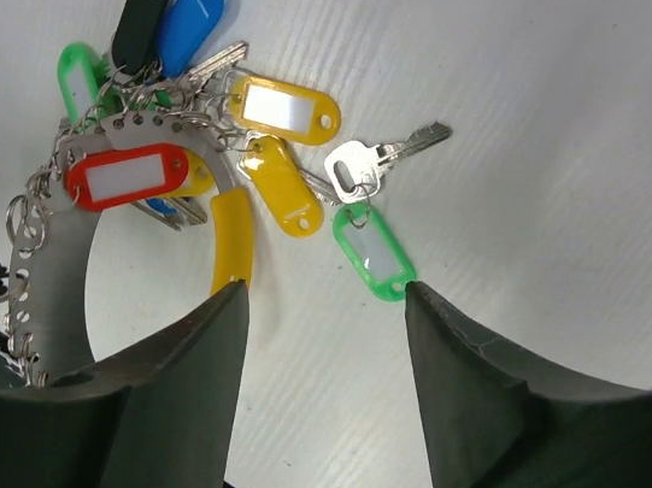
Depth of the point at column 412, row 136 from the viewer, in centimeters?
18.8 centimeters
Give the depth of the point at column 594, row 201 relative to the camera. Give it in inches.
6.9 inches
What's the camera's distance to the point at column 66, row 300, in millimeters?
192 millimeters
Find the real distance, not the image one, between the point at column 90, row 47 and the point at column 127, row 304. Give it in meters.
0.135 meters
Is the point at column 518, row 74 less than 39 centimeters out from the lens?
yes
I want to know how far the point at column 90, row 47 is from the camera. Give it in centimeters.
22.0 centimeters
